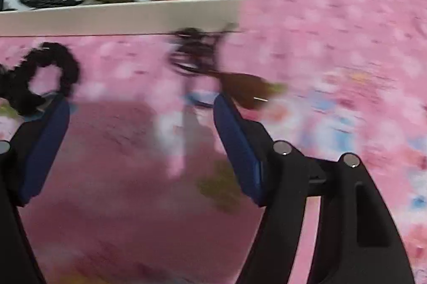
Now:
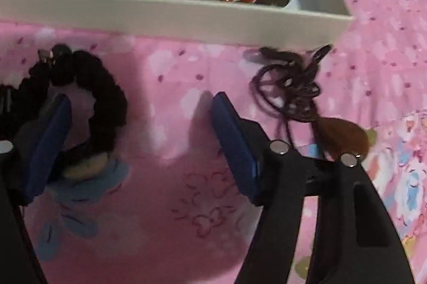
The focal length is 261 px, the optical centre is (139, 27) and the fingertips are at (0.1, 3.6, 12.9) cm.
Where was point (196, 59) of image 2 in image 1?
[131, 43]
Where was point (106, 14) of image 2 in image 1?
[73, 20]
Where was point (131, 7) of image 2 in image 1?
[86, 13]
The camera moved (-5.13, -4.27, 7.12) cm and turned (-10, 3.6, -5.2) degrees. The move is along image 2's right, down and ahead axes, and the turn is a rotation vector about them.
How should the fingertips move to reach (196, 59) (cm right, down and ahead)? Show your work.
Match in image 1: (131, 43)
Lens distortion: small
Corrected for the turn = (131, 43) rotated by (10, -3.6, 5.2) degrees = (115, -4)
Shift in x = 115 − 196 = -81 px
Pixels from centre = 115 − 139 = -24 px
Depth = (focal length × move right − pixels from centre × move ahead) ÷ shift = (261 × (-5.13) − (-24) × 7.12) ÷ (-81) = (-1338.93 − (-170.88)) ÷ (-81) = -1168.05 ÷ (-81) = 14.4 cm
Right of the camera = (x − centre x) × depth ÷ focal length = (196 − 139) × 14.4 ÷ 261 = 3.1 cm
Down from the camera = (y − centre y) × depth ÷ focal length = (59 − 27) × 14.4 ÷ 261 = 1.8 cm
Offset = (right, down, depth) − fingertips = (3.1, 1.8, 14.4) − (0.1, 3.6, 12.9) = (3.0, -1.8, 1.5) cm
Is that point where the fingertips would close? no
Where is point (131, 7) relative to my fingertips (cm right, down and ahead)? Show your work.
Match in image 1: (86, 13)
Lens distortion: small
Corrected for the turn = (86, 13) rotated by (10, -3.6, 5.2) degrees = (71, -40)
Shift in x = 71 − 131 = -60 px
Pixels from centre = 71 − 139 = -68 px
Depth = (focal length × move right − pixels from centre × move ahead) ÷ shift = (261 × (-5.13) − (-68) × 7.12) ÷ (-60) = (-1338.93 − (-484.16)) ÷ (-60) = -854.77 ÷ (-60) = 14.2 cm
Right of the camera = (x − centre x) × depth ÷ focal length = (131 − 139) × 14.2 ÷ 261 = -0.4 cm
Down from the camera = (y − centre y) × depth ÷ focal length = (7 − 27) × 14.2 ÷ 261 = -1.1 cm
Offset = (right, down, depth) − fingertips = (-0.4, -1.1, 14.2) − (0.1, 3.6, 12.9) = (-0.5, -4.7, 1.3) cm
Is that point where the fingertips would close? no
